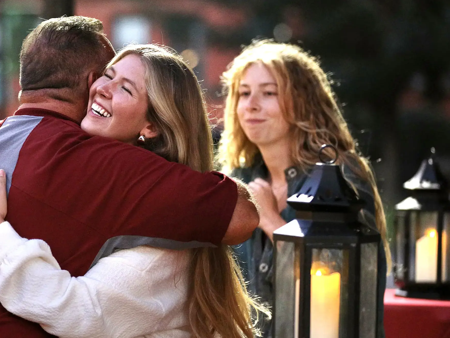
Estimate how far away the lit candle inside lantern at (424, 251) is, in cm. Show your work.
Edges: (427, 228), (427, 282)
True size ≈ 25.9 cm
Apparent size = 282 - 228 = 54 px
Focal length ≈ 1840 px
Distance = focal length * true size / apparent size = 1840 * 25.9 / 54 = 882.5 cm
